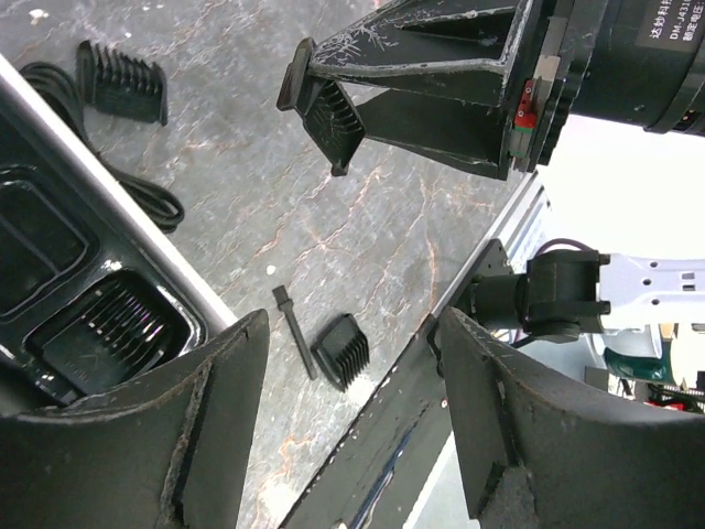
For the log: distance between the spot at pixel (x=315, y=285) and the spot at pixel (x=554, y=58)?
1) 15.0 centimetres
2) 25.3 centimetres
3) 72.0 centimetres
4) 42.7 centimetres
2
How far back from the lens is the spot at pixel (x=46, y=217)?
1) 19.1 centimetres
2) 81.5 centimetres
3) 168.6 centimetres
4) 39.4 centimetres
1
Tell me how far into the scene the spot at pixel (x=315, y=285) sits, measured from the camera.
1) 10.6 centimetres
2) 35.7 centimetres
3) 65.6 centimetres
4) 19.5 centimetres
2
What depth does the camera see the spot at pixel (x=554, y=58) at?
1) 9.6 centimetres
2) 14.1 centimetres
2
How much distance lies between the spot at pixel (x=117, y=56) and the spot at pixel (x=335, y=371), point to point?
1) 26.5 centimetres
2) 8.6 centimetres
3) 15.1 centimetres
1
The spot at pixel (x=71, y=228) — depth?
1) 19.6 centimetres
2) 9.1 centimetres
1
